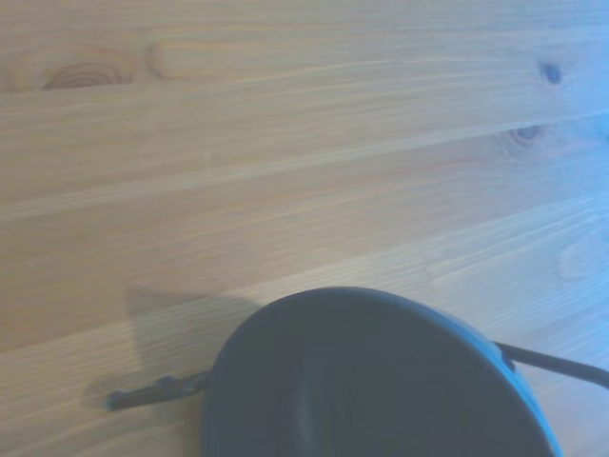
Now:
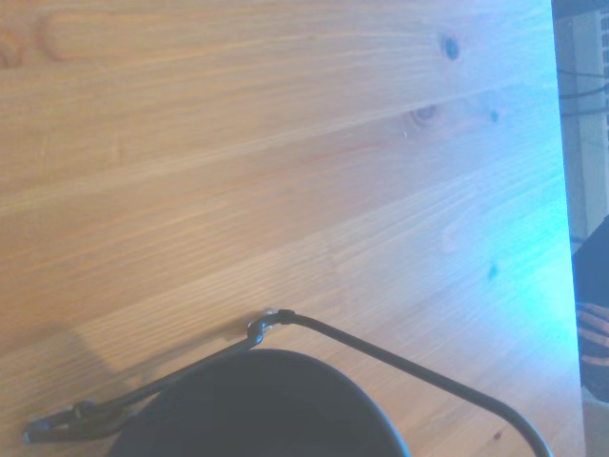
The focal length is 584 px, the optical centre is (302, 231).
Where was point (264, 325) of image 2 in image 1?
hidden
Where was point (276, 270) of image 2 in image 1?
[364, 277]
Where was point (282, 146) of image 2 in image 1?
[367, 158]
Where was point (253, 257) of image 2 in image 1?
[339, 262]
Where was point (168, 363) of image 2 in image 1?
hidden
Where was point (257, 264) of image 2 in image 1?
[343, 269]
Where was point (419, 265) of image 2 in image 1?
[531, 290]
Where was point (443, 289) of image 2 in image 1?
[566, 321]
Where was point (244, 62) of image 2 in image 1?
[327, 82]
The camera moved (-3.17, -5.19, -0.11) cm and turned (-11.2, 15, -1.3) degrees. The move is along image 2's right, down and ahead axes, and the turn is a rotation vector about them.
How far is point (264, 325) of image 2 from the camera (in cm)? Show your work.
Same point in image 1: hidden, so can't triangulate
Estimated depth ~ 27.4 cm
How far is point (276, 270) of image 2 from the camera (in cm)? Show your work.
Same point in image 1: (364, 277)
Lens distortion: small
With the camera's turn undone = (364, 277) rotated by (11.2, -15, 1.3) degrees = (210, 161)
Disparity in y = 161 - 270 = -109 px
Pixels from centre = 161 - 231 = -70 px
Depth = (focal length * move down - pixels from centre * move ahead) / disparity = (584 * (-5.19) - (-70) * (-0.11)) / (-109) = (-3030.96 - 7.7) / (-109) = -3038.66 / (-109) = 27.9 cm
